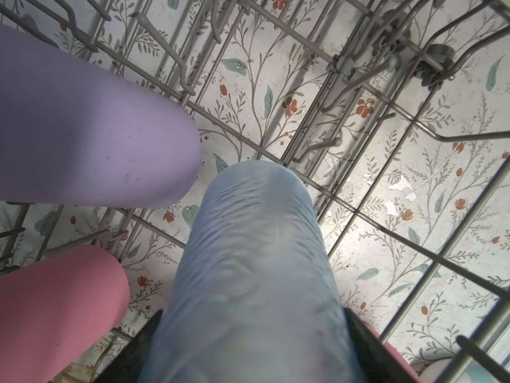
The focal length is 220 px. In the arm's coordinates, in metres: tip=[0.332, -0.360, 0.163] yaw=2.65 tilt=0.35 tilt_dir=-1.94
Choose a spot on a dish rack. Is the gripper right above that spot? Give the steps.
Dish rack: at (380, 31)
Where the gripper would land: (255, 228)
Error right in the image ≈ 0.104 m
Error up in the image ≈ 0.167 m
Image right, in the arm's axes = (cos(yaw), sin(yaw)) = (cos(2.65), sin(2.65)) = (-0.882, 0.472)
Image up, in the arm's axes = (-sin(yaw), cos(yaw)) = (-0.472, -0.882)
Move = error right * image right + error up * image up = 0.104 * (-0.882, 0.472) + 0.167 * (-0.472, -0.882) = (-0.171, -0.098) m
Goal = tip + move = (0.332, -0.360) + (-0.171, -0.098) = (0.161, -0.458) m
Length of the move = sqrt((-0.171)^2 + (-0.098)^2) = 0.197 m
Lined up (within 0.02 m)? 0.197 >= 0.02, so no
